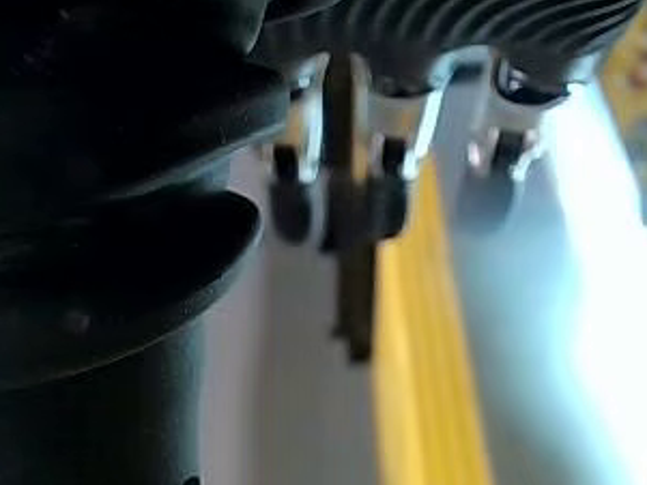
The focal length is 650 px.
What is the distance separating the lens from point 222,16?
63 millimetres

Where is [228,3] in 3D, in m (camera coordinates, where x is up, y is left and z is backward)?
(0.022, 0.009, -0.062)

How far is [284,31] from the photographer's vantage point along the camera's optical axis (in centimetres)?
10.7

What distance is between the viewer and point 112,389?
2.34 inches

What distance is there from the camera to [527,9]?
0.108 meters

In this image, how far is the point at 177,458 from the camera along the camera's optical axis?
6.9 cm

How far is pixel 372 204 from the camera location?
17.9cm

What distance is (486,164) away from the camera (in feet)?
0.545

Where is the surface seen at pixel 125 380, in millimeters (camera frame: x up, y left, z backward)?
(-13, 19, -60)

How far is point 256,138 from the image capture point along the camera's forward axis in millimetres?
69

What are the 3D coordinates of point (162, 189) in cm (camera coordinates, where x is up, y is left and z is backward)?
(0.5, 1.5, -6.0)

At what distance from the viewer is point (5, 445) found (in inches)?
2.26
